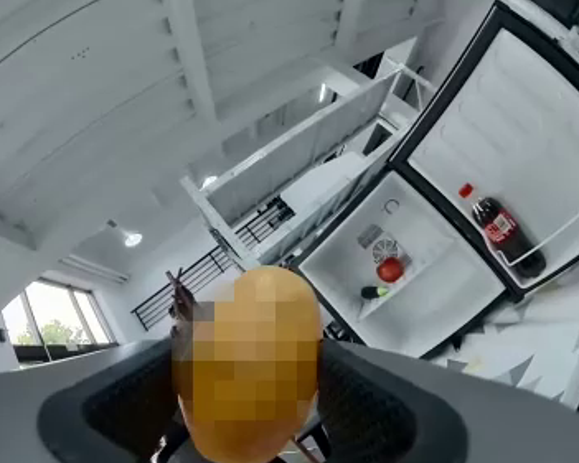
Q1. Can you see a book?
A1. No

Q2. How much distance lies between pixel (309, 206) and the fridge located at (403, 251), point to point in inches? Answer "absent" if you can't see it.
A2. 21.2

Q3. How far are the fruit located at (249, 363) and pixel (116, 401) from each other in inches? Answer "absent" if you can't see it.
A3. 2.1

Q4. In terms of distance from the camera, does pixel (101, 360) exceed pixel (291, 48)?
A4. No

